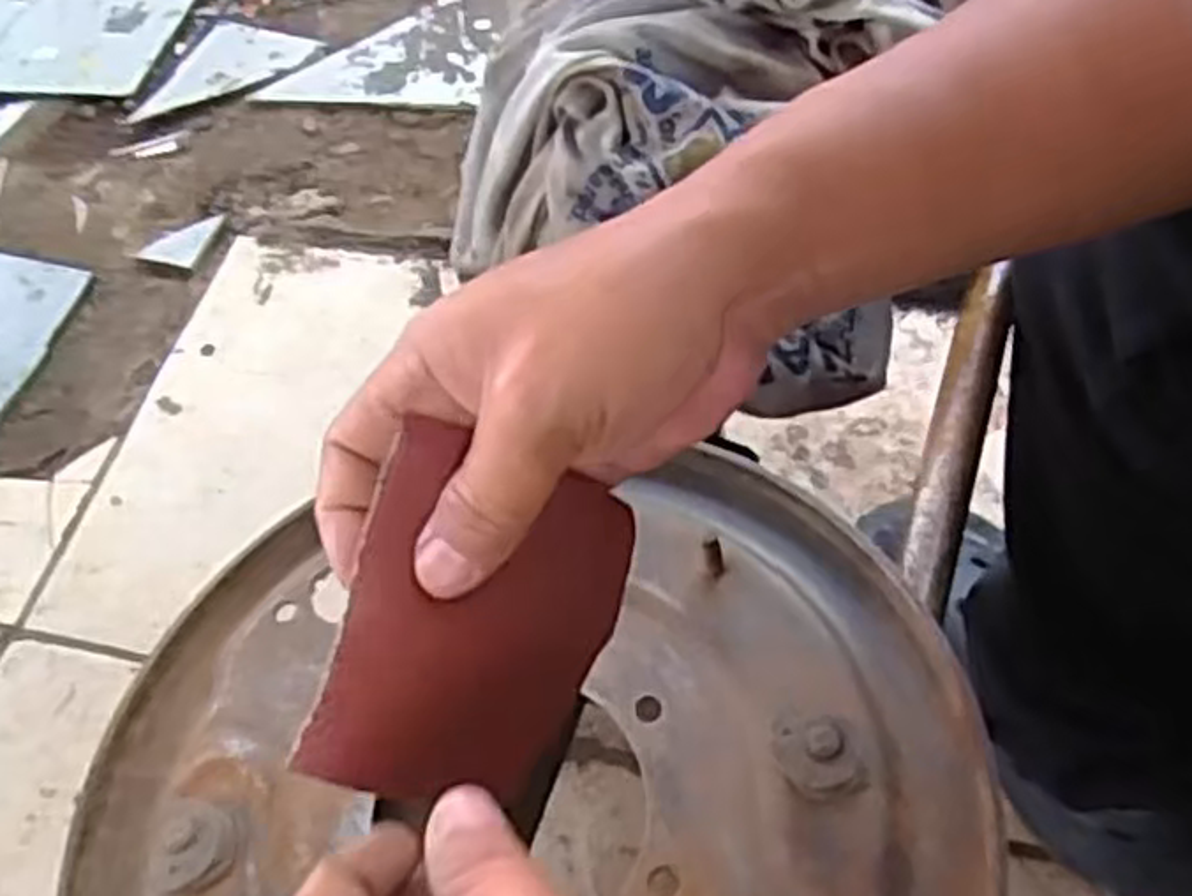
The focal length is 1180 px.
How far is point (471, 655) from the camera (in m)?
0.326
